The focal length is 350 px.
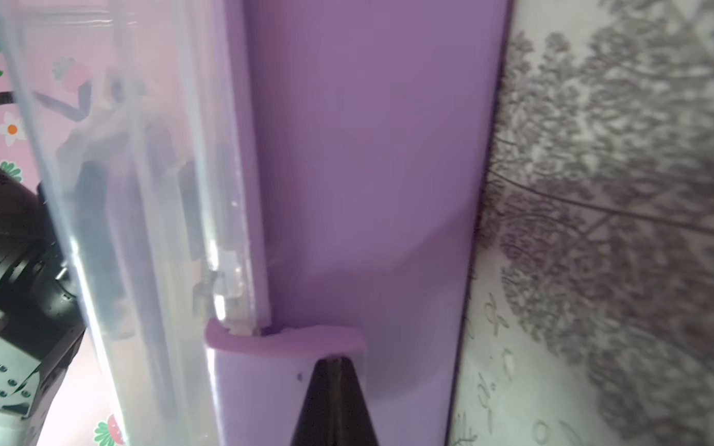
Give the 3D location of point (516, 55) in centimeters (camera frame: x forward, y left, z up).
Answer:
(8.6, -4.0, 4.0)

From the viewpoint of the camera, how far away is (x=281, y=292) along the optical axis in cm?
9.9

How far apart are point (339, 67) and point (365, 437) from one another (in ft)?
0.233

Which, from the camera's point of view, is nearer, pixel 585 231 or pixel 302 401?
pixel 585 231

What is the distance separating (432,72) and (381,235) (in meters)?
0.042

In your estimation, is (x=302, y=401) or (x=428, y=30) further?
(x=302, y=401)

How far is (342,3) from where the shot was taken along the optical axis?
7.1 cm

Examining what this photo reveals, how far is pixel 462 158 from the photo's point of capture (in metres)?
0.096

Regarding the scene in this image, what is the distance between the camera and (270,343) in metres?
0.098

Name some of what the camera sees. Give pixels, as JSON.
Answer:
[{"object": "lilac latch", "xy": [273, 362]}]

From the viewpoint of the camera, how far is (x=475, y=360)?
12.6cm

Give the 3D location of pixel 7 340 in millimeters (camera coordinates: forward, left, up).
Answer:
(248, 257, -80)

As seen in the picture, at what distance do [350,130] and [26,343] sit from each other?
318mm

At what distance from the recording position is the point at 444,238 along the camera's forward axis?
0.106 meters

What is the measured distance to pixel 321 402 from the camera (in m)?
0.080

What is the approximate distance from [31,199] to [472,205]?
31.4cm

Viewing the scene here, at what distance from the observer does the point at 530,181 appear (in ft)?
0.283
